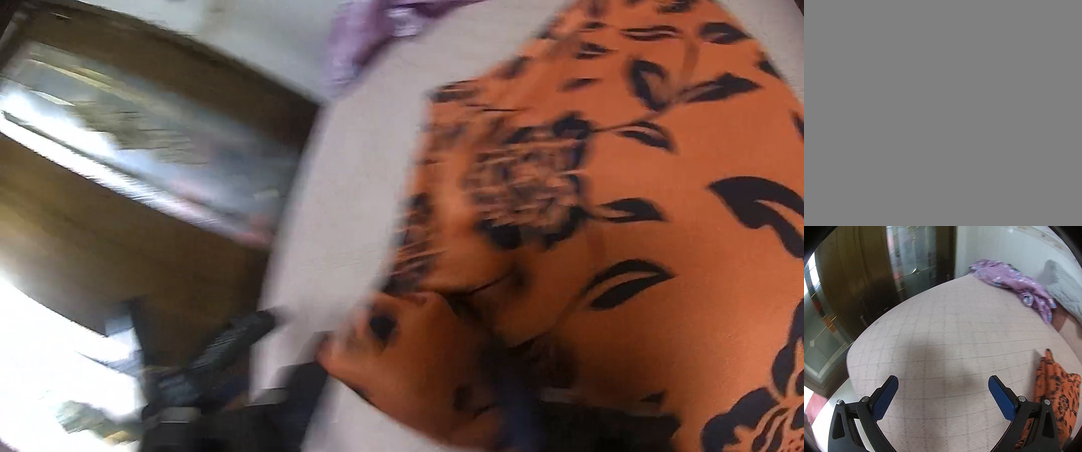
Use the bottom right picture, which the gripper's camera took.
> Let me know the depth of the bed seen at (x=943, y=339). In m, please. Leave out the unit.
0.232
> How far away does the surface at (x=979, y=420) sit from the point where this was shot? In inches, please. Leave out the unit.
5.2
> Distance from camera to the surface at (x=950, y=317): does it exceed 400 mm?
No.
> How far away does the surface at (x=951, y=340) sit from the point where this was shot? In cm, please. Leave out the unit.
23.0
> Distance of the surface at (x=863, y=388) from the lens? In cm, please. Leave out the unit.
15.7
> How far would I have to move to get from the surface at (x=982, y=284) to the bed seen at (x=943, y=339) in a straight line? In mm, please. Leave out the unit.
398
